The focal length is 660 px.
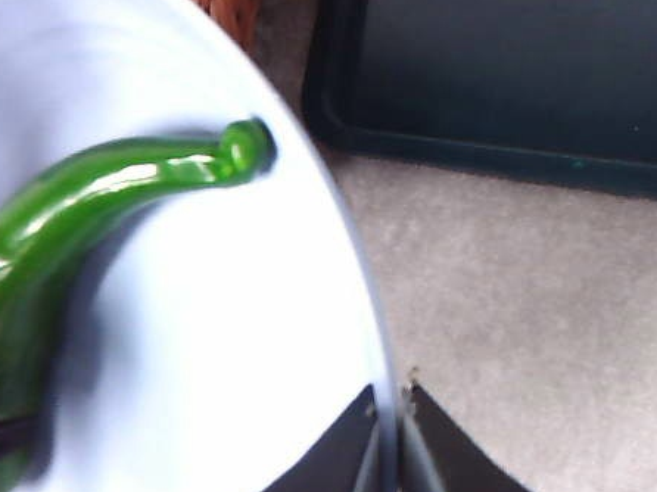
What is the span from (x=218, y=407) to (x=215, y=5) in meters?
0.161

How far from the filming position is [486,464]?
3.69 inches

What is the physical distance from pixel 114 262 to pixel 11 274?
0.024m

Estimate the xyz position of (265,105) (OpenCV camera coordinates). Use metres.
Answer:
(-0.011, -0.025, 0.121)

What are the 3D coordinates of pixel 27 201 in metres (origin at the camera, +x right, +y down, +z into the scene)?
(-0.072, -0.011, 0.169)

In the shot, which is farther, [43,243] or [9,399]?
[9,399]

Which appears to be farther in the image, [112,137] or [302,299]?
[112,137]

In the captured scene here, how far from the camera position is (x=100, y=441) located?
0.192 m

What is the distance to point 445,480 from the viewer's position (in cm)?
8.9

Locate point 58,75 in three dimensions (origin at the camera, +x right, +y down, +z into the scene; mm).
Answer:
(-65, -41, 170)

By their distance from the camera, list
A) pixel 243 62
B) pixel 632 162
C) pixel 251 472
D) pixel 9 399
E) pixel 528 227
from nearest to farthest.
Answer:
pixel 243 62 → pixel 251 472 → pixel 9 399 → pixel 632 162 → pixel 528 227

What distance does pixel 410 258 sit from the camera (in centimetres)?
27.8

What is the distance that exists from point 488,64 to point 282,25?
0.351 feet

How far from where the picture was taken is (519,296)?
25.4 centimetres

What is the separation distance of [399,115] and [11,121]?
0.152 metres

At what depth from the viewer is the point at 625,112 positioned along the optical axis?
237mm

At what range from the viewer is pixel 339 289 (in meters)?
0.141

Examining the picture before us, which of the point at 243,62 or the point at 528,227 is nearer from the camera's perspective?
the point at 243,62

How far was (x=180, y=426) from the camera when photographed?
0.178 m

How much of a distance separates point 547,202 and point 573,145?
23mm

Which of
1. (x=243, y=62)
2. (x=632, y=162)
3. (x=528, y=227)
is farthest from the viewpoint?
(x=528, y=227)

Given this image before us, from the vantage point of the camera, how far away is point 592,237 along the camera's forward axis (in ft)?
0.794
